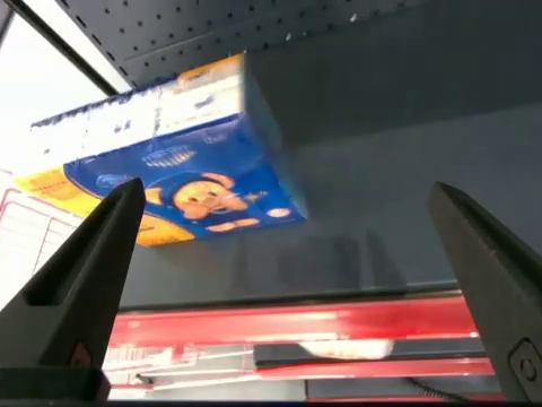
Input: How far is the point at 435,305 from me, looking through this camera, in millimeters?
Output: Maybe 262 millimeters.
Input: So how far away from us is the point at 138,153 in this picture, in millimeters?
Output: Somewhere near 209 millimeters.
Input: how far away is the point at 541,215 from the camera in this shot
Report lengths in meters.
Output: It's about 0.273 meters away.
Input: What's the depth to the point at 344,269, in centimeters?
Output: It's 28.7 centimeters away.
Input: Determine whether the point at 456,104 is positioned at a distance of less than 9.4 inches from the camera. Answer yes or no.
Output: no
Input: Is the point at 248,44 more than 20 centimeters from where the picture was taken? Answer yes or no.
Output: yes
